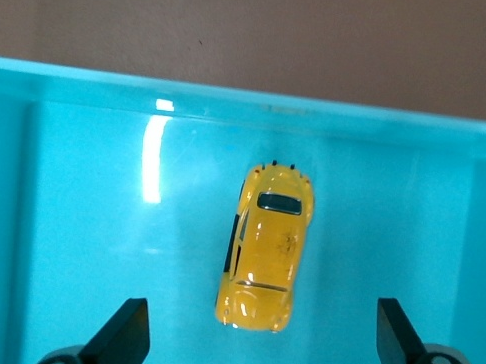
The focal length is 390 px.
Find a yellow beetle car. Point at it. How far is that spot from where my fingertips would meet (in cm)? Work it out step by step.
Where the fingertips would meet: pixel (263, 305), depth ≈ 16.4 cm
Yellow beetle car: pixel (265, 248), depth ≈ 21.2 cm
Forward = object depth - fingertip depth = 21.2 - 16.4 = 4.8 cm
Right of the fingertips ≈ -0.2 cm
Down from the fingertips ≈ -1.4 cm
Distance = sqrt(forward^2 + right^2 + down^2) = sqrt(4.8^2 + (-0.2)^2 + (-1.4)^2) = 5.0 cm
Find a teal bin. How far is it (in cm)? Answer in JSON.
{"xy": [75, 216], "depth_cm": 24.2}
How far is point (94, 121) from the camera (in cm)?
23.8
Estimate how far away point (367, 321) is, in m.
0.269
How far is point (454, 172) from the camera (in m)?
0.268
